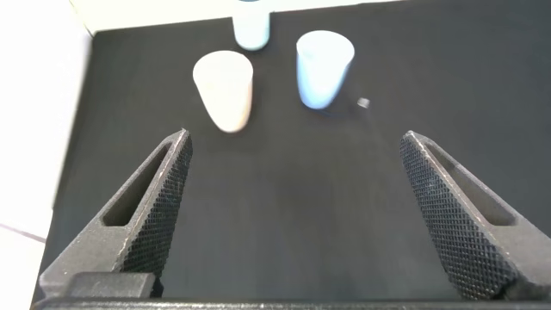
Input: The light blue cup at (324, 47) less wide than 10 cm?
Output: Yes
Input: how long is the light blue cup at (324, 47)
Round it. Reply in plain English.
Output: From one end to the other, the light blue cup at (324, 47) is roughly 11 cm.
